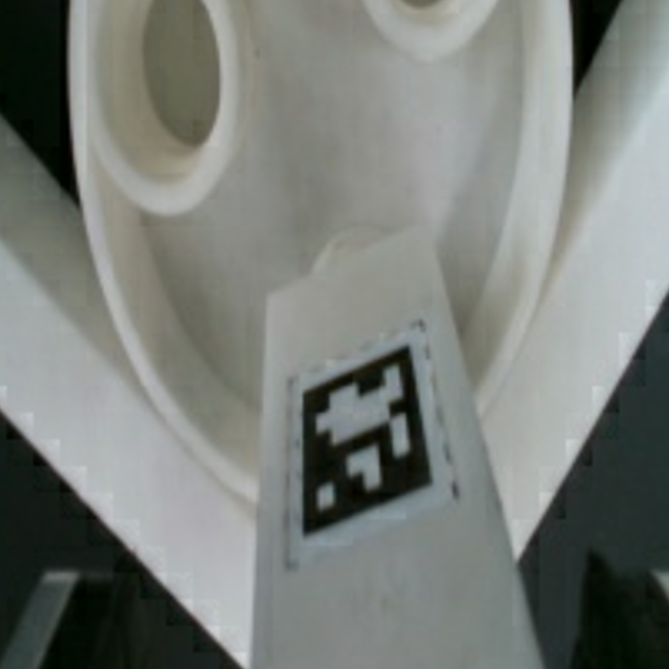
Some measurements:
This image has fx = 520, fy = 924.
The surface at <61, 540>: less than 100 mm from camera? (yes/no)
no
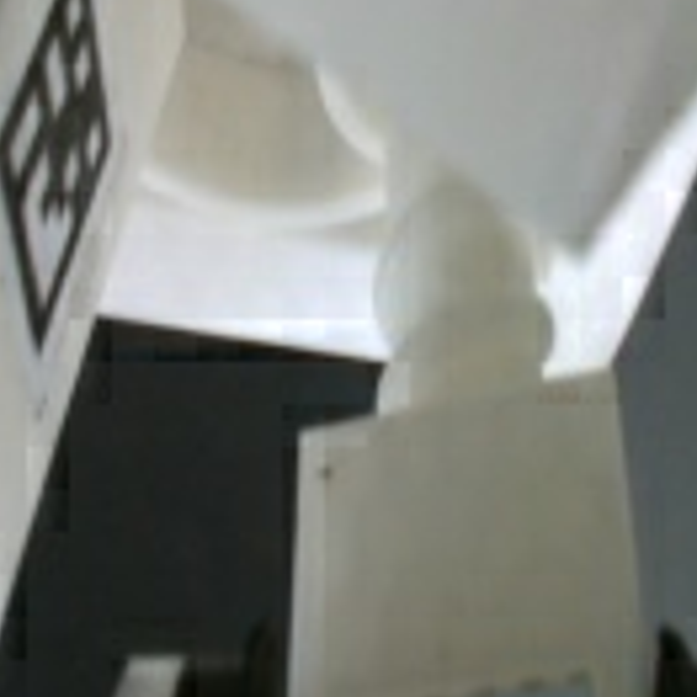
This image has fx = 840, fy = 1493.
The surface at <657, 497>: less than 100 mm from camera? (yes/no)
no
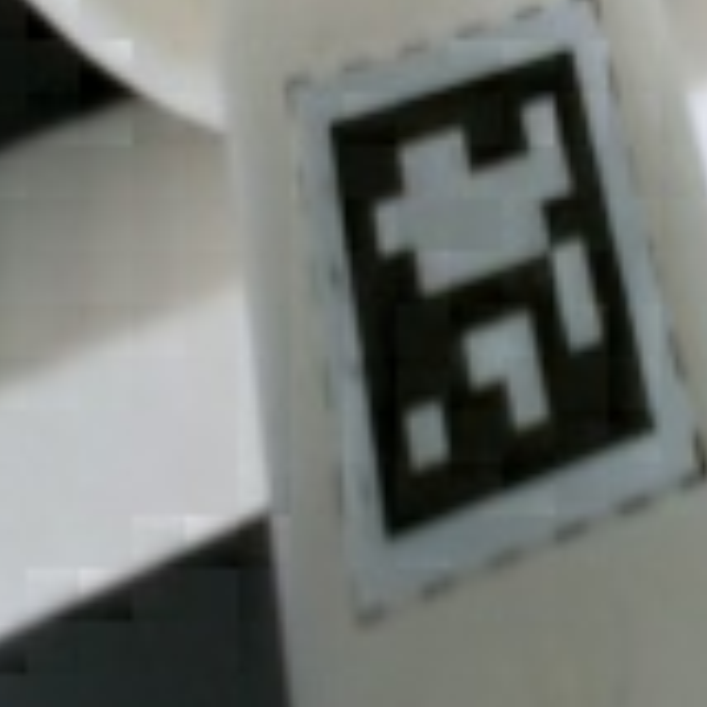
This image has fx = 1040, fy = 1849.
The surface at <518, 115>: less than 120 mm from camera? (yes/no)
yes
